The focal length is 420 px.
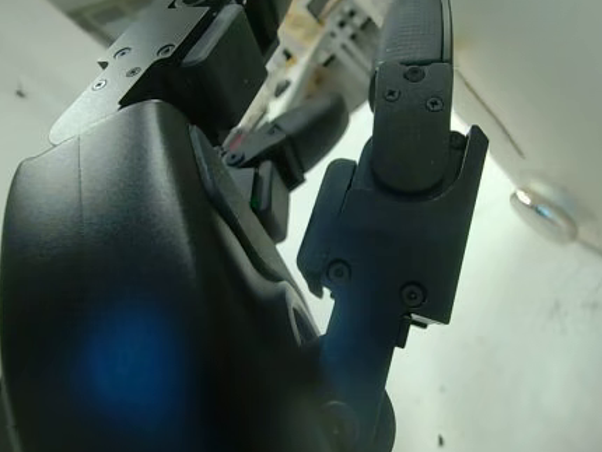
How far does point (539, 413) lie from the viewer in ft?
0.529

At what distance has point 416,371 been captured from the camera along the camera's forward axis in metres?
0.231

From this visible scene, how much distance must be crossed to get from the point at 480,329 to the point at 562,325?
1.67 inches

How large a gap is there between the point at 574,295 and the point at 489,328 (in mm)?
43

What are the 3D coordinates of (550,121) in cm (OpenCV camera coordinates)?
(8.0, -3.3, 12.8)

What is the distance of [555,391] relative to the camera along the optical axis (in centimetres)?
16.1

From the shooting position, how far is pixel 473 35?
12.0 cm

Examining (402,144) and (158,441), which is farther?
(402,144)

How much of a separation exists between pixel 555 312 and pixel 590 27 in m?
0.129

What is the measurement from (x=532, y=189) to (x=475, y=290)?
0.084m

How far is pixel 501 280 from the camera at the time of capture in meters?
0.220

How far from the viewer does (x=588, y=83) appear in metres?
0.108

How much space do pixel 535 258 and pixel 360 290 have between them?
175 millimetres

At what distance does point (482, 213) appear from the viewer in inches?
10.54

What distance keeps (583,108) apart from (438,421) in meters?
0.153

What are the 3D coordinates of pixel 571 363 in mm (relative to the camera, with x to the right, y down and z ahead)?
(108, 55, 163)

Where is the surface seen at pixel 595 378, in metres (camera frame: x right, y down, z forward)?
(0.110, 0.057, 0.151)

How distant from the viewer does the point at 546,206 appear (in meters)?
0.155

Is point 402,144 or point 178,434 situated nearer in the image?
point 178,434

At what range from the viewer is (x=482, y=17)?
11.4cm
